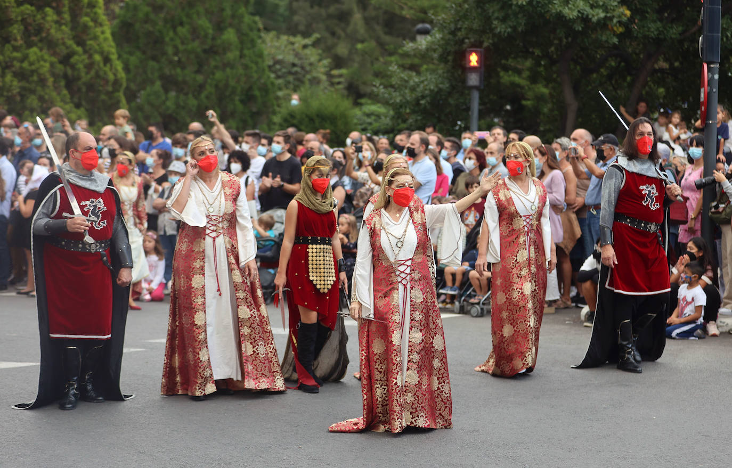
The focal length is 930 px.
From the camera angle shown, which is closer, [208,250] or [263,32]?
[208,250]

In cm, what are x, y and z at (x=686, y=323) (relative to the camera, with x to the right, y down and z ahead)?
(340, 96, 989)

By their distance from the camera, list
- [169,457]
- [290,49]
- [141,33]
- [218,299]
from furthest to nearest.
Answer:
[290,49] > [141,33] > [218,299] > [169,457]

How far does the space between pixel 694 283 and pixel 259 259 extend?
570cm

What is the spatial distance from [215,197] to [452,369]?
2.68m

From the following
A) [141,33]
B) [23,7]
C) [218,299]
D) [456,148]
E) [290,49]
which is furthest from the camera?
[290,49]

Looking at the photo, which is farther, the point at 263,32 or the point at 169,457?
the point at 263,32

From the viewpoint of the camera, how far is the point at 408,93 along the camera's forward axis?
67.3 ft

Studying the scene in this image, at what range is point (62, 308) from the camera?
22.7 ft

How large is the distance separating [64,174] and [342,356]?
273 cm

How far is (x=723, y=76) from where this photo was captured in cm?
1616

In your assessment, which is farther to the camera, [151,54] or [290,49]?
[290,49]

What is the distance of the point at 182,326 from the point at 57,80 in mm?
17433

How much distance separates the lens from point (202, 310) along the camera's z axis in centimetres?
727

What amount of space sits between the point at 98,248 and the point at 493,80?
13.9 metres

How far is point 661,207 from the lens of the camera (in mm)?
8336

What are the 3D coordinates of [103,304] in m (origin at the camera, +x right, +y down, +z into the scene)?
(-1.98, 0.53, 7.02)

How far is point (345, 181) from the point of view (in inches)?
556

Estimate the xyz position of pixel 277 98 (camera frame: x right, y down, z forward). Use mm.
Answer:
(-3410, -5234, 36031)

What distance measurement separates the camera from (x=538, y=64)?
18.5m

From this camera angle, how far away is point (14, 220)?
46.4ft

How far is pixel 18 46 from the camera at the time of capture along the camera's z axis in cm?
2214

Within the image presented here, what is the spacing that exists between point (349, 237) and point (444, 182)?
64.7 inches
